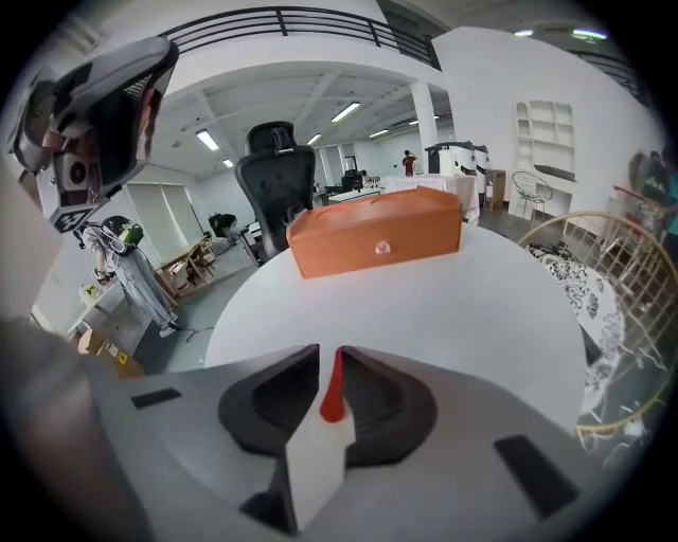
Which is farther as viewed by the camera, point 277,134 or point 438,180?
point 438,180

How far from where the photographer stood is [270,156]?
66.7cm

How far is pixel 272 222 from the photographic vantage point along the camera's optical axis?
902mm

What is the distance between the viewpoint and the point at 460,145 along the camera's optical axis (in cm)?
155.5

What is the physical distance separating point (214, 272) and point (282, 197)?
314.9 cm

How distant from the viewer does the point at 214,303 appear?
75.45 inches

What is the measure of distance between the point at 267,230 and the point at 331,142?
5.723 meters

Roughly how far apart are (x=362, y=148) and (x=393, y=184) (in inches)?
207.97

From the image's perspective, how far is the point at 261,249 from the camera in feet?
3.693

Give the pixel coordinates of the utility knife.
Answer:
(335, 386)

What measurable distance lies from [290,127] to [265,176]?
320 mm

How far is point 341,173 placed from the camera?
526.5cm

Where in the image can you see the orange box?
(376, 242)

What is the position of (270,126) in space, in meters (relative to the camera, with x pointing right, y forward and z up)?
(-0.316, 0.603, 0.715)

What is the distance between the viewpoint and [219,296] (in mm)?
2018

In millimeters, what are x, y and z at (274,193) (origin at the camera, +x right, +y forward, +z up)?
(-330, 809, 429)

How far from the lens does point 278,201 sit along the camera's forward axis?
0.852 meters
